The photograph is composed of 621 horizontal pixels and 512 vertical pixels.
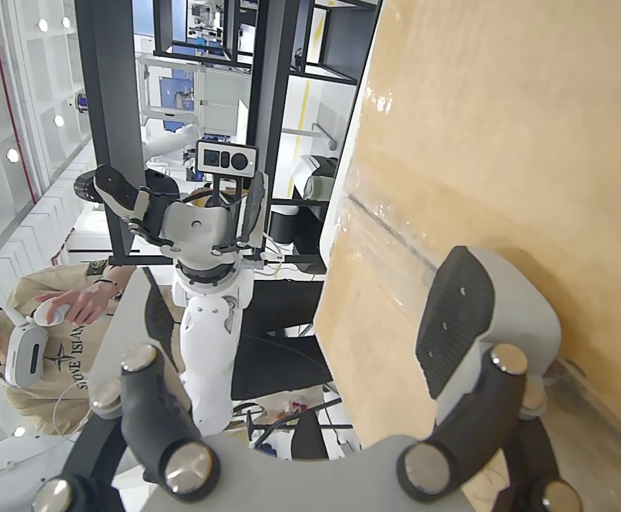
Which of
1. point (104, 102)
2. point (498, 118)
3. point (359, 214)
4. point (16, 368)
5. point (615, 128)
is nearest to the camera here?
point (615, 128)

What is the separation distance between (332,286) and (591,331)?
0.527 ft

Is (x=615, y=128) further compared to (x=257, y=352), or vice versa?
(x=257, y=352)

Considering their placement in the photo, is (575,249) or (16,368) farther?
(16,368)

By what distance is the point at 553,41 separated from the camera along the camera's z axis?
77 mm

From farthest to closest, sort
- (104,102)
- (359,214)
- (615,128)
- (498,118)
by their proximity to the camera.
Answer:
(104,102), (359,214), (498,118), (615,128)

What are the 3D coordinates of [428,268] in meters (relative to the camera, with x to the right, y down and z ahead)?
(0.049, 0.007, 0.136)

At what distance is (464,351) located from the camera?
80 mm

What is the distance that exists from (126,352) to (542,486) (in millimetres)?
101

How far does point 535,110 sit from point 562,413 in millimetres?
86

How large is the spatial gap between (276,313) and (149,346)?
2.409 ft

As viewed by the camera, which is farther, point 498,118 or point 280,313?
point 280,313

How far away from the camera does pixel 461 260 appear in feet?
0.308

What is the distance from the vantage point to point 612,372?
73 mm

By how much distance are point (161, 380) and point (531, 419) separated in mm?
88

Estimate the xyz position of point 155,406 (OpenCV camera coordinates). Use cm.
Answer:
(-3.4, 3.3, 7.1)

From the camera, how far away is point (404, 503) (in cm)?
5.5

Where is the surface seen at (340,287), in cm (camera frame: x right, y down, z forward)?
(1.9, 2.4, 21.7)

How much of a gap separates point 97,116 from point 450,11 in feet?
2.005

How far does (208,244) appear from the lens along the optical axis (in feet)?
0.942

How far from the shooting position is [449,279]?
0.096 m

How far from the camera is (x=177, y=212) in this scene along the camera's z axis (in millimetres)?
284

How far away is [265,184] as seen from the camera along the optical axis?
0.257 m
